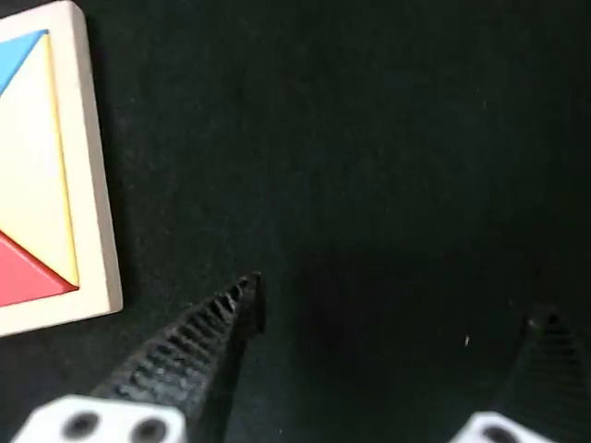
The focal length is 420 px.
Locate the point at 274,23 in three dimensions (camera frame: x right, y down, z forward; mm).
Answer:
(-6, -72, 157)

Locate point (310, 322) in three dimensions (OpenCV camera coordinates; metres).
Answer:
(0.007, 0.038, 0.149)

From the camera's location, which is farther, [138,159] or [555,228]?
[138,159]

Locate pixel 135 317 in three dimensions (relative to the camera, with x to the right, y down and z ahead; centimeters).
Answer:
(-5.8, 3.8, 15.7)

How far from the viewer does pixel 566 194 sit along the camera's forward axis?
0.460 ft

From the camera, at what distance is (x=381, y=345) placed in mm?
145

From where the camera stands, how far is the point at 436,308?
0.469 feet

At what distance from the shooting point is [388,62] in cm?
15.1

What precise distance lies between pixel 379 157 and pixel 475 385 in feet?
0.272

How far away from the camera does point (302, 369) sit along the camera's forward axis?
5.84 inches

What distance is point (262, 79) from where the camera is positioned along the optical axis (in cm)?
15.7

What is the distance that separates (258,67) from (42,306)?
4.65 inches

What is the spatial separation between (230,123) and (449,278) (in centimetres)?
9.6

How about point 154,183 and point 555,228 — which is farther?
point 154,183

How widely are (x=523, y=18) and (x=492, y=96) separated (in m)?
0.029

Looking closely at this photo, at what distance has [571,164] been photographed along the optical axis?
5.53 inches

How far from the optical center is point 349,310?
14.7cm

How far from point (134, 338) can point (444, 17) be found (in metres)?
0.161

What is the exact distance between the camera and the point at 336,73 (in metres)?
0.154

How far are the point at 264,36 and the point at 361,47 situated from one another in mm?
36
